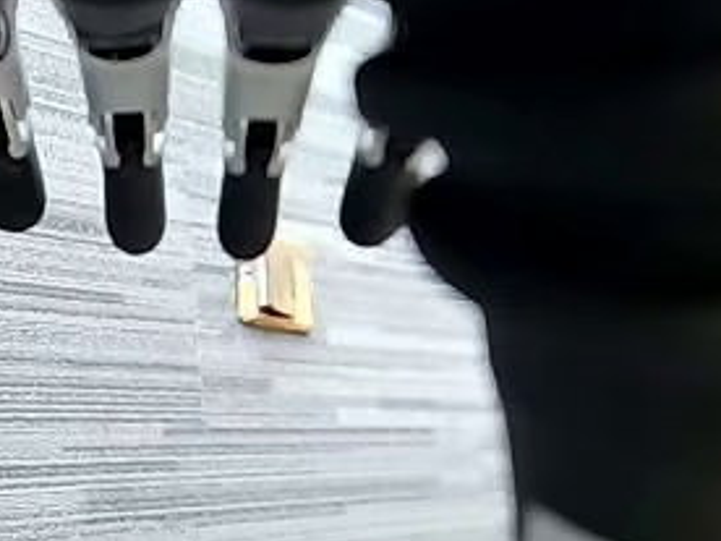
proximity winner the point at (6, 416) vs the point at (223, 348): point at (6, 416)
distance from camera to the point at (636, 126) (millimetres): 56
the point at (202, 320) / the point at (254, 288) distance (millimetres): 73
depth excess of the point at (184, 249) over the point at (604, 372) (millimetres): 713
the point at (254, 288) depth (from camera) (millimetres): 821
the point at (202, 320) z-depth (millimetres): 771
